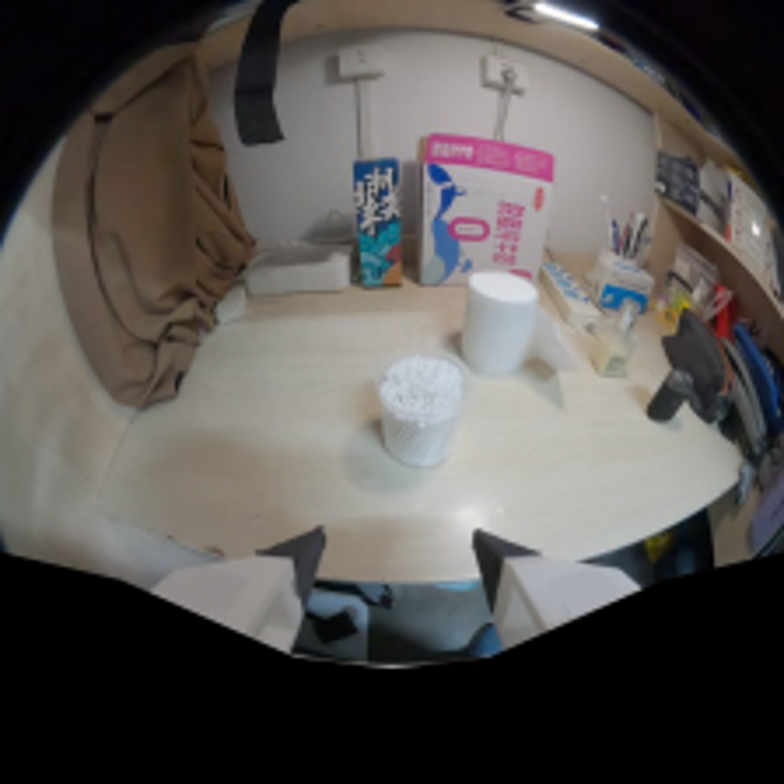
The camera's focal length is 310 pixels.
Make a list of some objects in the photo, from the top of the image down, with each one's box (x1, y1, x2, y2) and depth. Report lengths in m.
1. pink and white box: [420, 133, 553, 284]; 0.404 m
2. pen holder: [588, 248, 654, 312]; 0.446 m
3. white power strip box: [539, 259, 602, 329]; 0.463 m
4. small glass bottle: [592, 298, 640, 378]; 0.328 m
5. cotton swab container: [378, 350, 469, 469]; 0.243 m

